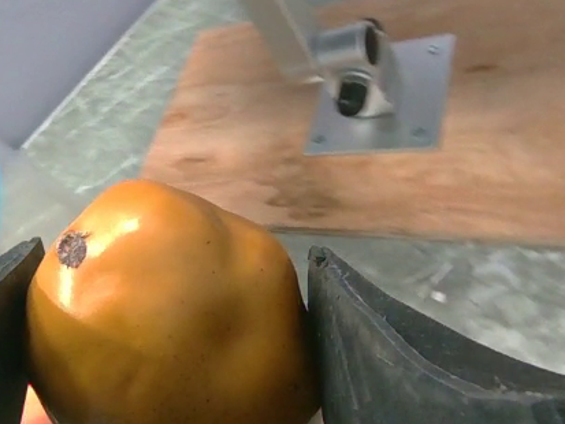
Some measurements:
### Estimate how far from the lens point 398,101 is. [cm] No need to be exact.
44 cm

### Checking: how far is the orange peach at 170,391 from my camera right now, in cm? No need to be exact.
10 cm

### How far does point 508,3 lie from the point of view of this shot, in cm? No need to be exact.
44 cm

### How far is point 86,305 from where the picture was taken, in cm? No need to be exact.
10 cm

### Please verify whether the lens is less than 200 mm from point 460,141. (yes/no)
no

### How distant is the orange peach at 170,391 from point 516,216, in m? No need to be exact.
0.30 m

